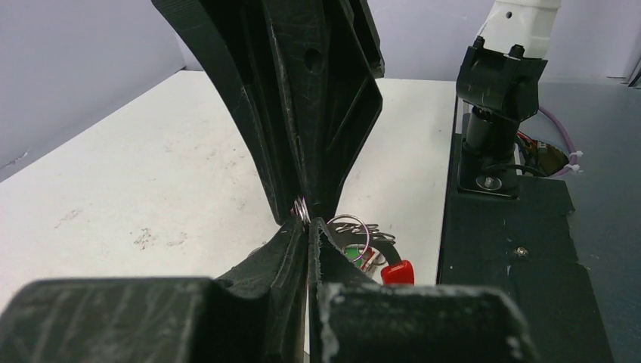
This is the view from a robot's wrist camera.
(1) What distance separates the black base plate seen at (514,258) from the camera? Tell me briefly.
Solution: The distance between the lens and the black base plate seen at (514,258) is 33.5 centimeters.
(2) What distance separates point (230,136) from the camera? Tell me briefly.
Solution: The distance between the lens and point (230,136) is 58.4 centimeters.
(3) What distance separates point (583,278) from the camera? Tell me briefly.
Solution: The distance between the lens and point (583,278) is 31.0 centimeters.
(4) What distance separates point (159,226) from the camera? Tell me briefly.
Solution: The distance between the lens and point (159,226) is 42.6 centimeters.
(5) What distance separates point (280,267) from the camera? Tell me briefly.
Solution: The distance between the lens and point (280,267) is 8.6 centimeters.
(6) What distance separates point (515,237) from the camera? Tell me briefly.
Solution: The distance between the lens and point (515,237) is 35.3 centimeters.
